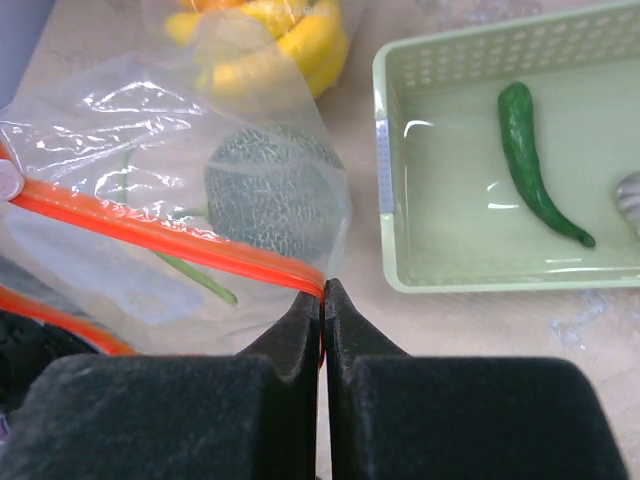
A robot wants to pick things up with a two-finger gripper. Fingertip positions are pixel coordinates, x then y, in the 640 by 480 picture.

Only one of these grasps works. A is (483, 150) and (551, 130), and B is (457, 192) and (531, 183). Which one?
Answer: A

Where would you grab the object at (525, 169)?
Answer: [[475, 141], [565, 173]]

